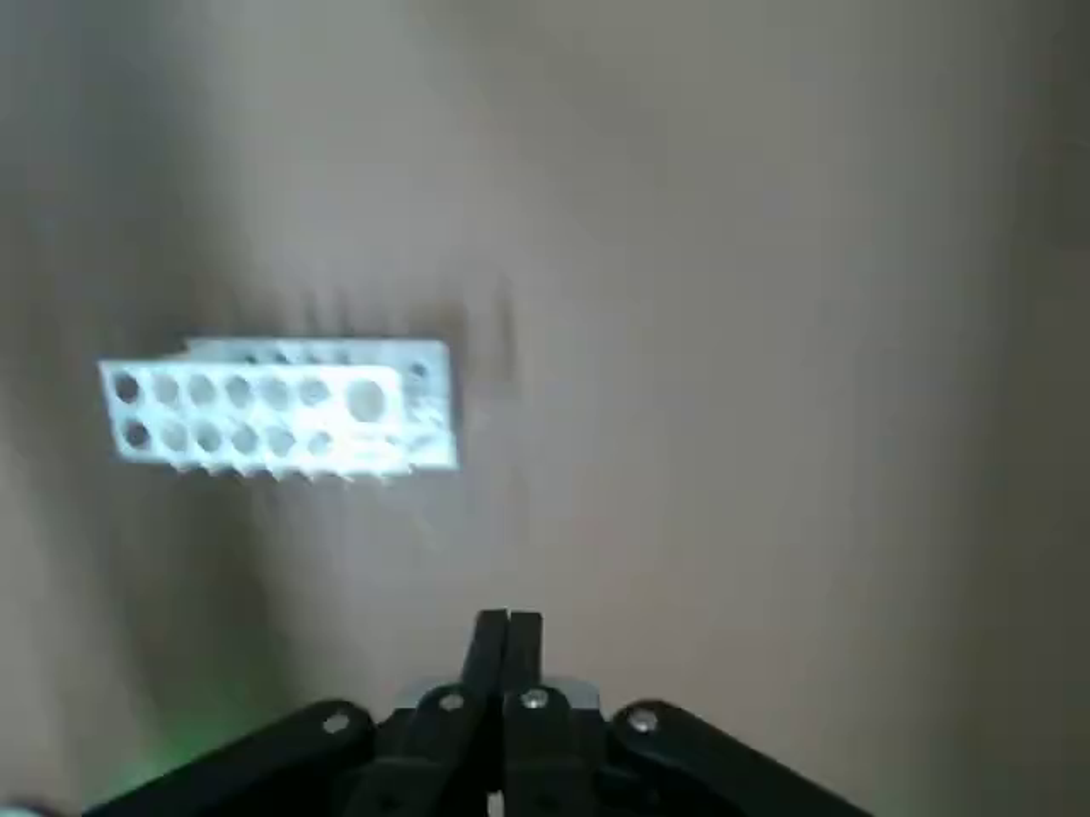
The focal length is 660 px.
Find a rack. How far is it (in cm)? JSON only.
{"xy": [283, 416], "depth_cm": 43.3}
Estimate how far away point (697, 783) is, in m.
0.089
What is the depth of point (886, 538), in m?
0.468
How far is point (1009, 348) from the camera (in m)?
0.419
